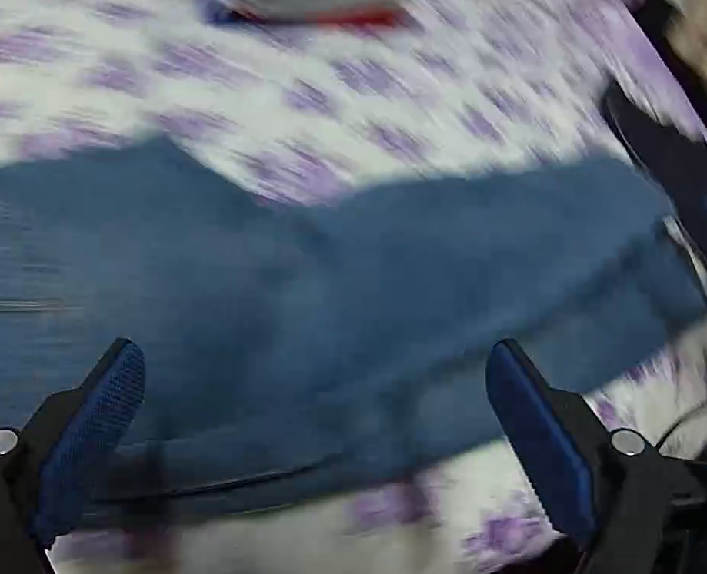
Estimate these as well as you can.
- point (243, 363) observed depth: 19.6 centimeters.
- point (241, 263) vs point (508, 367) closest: Point (508, 367).
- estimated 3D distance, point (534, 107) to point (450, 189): 25.9 centimeters.
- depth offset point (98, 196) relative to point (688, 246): -20.1 centimeters.
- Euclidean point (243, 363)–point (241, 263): 5.0 centimeters.
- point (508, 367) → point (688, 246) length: 43.2 centimeters.
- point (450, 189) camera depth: 30.1 centimeters.
